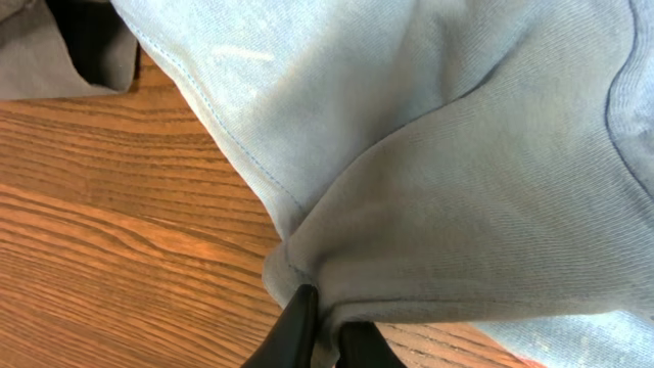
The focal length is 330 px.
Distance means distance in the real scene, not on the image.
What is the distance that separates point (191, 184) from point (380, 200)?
0.09 metres

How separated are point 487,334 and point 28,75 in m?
0.20

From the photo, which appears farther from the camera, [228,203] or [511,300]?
[228,203]

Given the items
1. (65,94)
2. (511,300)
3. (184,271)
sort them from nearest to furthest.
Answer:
(511,300) < (65,94) < (184,271)

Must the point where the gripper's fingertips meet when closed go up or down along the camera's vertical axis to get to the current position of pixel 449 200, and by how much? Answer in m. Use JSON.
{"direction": "up", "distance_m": 0.028}

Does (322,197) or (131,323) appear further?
(131,323)

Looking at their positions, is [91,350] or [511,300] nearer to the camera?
[511,300]

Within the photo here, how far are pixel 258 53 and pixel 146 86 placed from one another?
0.06m

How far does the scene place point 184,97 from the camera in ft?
0.46

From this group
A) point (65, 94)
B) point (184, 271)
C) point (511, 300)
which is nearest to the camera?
point (511, 300)

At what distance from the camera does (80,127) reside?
0.519 ft

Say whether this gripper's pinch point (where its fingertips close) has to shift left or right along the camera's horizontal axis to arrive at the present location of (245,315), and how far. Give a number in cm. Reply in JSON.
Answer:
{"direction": "left", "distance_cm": 3.8}

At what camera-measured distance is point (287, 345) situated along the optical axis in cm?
6.1

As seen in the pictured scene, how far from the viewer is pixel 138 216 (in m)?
0.16

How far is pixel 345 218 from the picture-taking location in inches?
4.73

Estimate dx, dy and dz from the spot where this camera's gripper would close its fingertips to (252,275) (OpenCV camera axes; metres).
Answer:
(-0.033, 0.007, 0.054)

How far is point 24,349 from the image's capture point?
199 mm

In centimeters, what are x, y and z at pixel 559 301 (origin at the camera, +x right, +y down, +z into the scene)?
(7.7, 3.9, 11.0)

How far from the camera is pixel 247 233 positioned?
0.15 m

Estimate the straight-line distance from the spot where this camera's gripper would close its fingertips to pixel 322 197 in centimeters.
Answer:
4.5

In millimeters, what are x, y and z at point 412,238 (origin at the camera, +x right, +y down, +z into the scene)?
(29, 18, 114)

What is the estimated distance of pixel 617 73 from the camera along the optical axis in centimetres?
10.2

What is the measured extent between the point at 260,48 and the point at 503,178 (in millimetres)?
102

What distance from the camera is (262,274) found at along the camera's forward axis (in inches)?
5.81

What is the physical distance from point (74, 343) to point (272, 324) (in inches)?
5.03

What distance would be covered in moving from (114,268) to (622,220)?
0.22m

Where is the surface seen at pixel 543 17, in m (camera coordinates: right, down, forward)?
(0.068, -0.053, 0.104)
